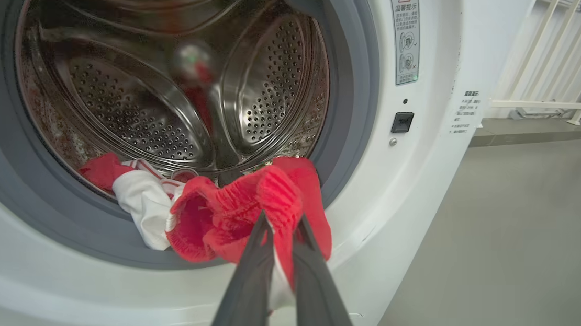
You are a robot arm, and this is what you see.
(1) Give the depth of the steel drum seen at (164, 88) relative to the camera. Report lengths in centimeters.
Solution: 46.2 centimeters
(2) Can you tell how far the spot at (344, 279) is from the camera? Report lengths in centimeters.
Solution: 34.9 centimeters
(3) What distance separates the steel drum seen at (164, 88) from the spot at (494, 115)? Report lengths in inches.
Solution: 64.0 inches
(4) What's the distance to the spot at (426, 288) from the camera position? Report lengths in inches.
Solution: 23.7 inches
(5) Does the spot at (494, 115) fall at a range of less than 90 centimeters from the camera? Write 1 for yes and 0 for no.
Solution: 0
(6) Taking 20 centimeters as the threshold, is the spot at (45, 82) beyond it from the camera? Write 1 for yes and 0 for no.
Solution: 1
